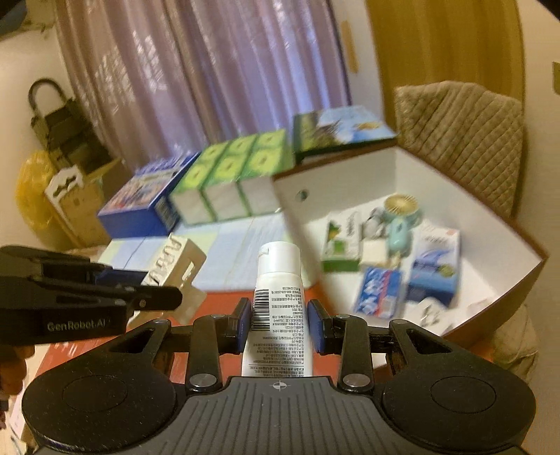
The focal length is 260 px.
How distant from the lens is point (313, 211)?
471 millimetres

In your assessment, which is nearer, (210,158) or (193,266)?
(193,266)

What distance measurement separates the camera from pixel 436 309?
0.864ft

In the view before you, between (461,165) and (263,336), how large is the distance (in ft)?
2.343

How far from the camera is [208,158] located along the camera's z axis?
2.060 feet

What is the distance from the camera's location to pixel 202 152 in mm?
679

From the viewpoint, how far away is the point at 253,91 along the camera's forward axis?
1.290 m

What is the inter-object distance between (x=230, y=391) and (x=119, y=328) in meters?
0.085

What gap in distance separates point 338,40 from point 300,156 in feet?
3.482

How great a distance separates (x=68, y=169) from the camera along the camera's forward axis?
1186mm

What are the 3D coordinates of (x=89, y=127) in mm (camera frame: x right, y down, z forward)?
(-1463, -888, 1485)

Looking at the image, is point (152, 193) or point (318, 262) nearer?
point (318, 262)

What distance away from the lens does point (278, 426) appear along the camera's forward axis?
0.143ft

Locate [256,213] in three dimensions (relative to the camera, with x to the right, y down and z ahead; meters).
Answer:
(-0.046, -0.060, 0.540)

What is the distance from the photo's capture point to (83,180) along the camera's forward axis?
1217 millimetres

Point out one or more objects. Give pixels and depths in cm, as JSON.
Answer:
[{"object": "barcode", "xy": [261, 310], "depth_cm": 13.2}, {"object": "padded chair", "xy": [461, 139], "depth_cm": 52.3}, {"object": "open box", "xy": [455, 195], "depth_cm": 31.2}, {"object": "mint hand fan", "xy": [401, 224], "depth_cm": 38.0}]

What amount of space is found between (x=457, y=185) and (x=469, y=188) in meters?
0.022

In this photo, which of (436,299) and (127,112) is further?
(127,112)
